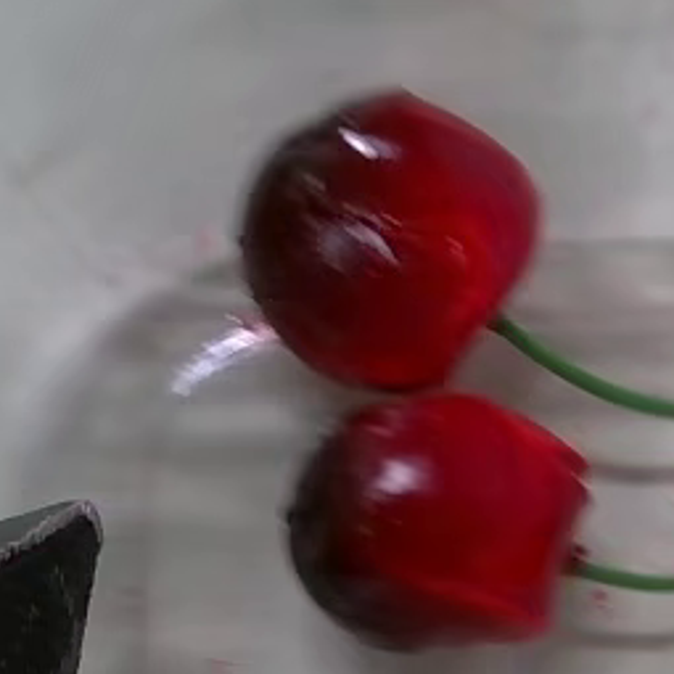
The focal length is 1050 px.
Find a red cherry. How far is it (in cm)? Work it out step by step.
Pixel: (392, 215)
Edges: (301, 356), (459, 119)
Span in pixels = √((459 - 301)² + (356 - 119)²) = 285 px
True span ≈ 3.2 cm
Depth = focal length × true span / span in pixels = 1050 × 3.2 / 285 = 11.8 cm
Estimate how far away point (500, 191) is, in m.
0.115
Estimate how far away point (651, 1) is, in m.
0.134
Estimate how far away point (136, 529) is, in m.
0.119
